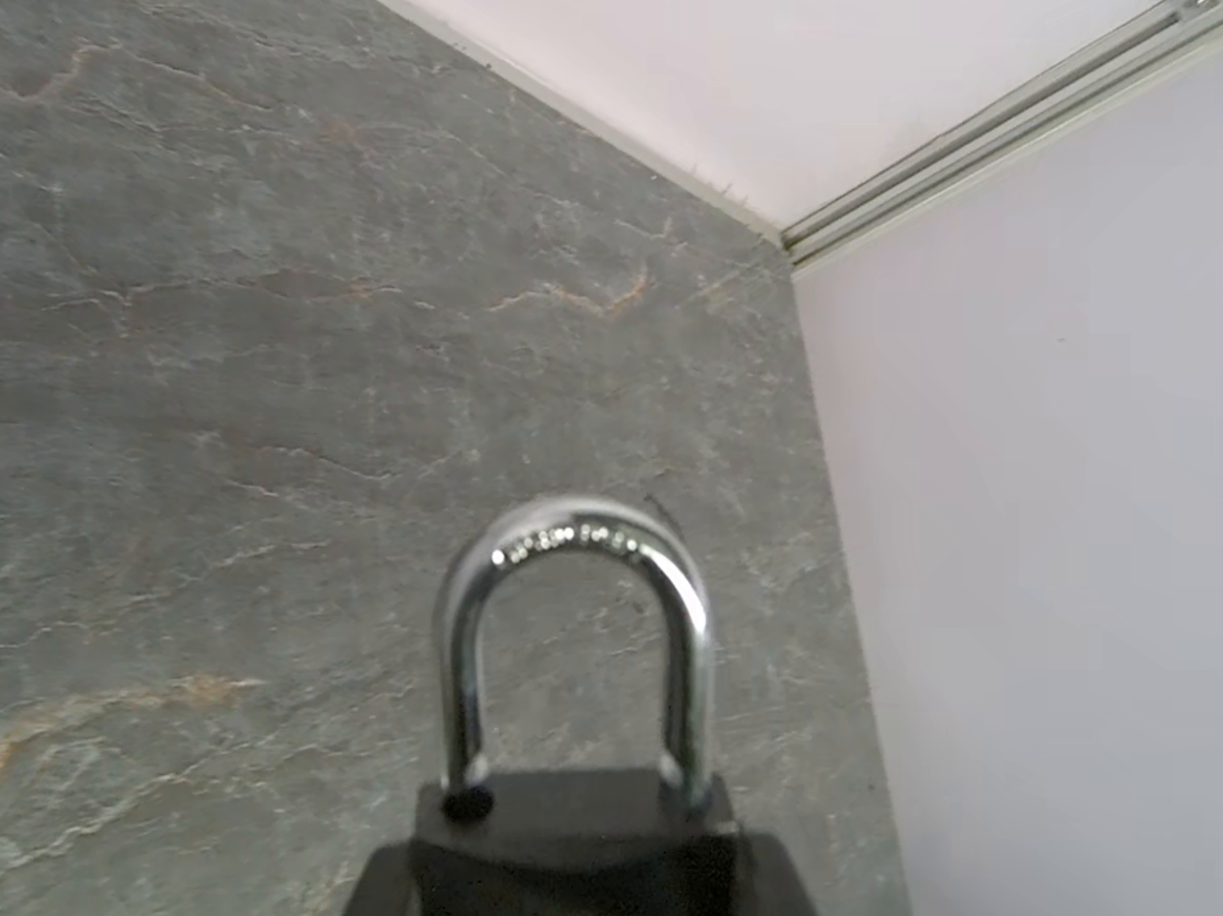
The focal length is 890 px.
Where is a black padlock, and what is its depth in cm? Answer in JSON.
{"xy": [572, 870], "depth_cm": 8.4}
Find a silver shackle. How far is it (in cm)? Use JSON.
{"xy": [554, 524], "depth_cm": 9.4}
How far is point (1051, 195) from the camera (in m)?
0.732
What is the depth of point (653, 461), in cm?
61.1
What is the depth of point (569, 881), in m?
0.084
